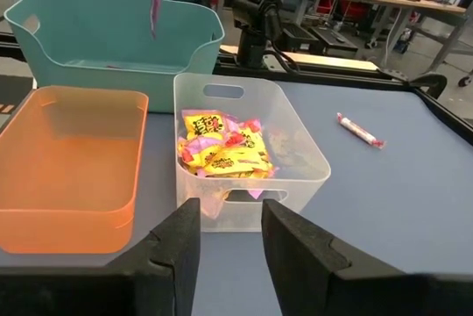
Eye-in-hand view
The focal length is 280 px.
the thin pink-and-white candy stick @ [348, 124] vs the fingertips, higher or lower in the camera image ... higher
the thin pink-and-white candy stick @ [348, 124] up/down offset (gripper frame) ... down by 5.5 centimeters
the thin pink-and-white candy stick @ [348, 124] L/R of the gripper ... right
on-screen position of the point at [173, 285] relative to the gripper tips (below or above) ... below
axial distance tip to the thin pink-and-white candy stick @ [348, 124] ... 36.5 centimeters
